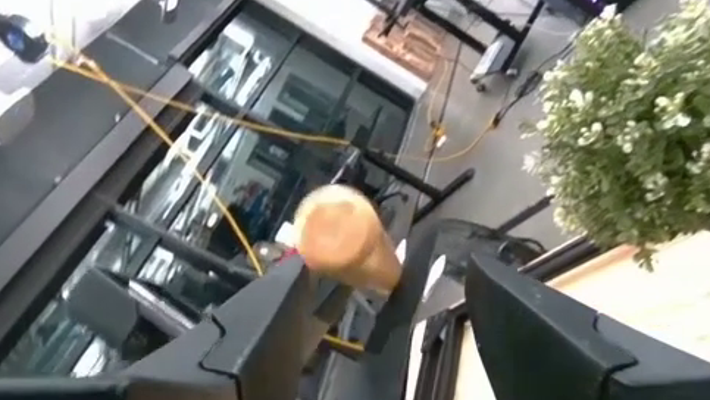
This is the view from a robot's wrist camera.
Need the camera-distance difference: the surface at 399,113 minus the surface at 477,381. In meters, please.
4.66 metres
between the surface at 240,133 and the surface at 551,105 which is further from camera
the surface at 240,133
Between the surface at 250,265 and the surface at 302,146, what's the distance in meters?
1.31 metres
